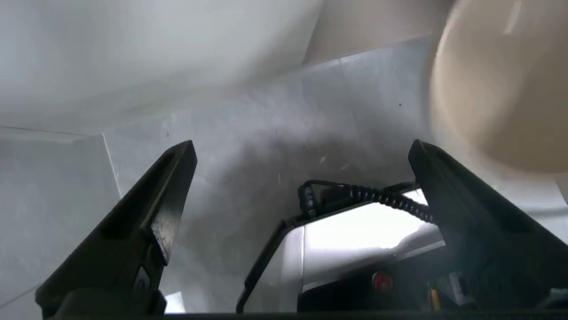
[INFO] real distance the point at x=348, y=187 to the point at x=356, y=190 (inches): 0.6
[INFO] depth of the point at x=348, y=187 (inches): 17.4
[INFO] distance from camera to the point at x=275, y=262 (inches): 16.7
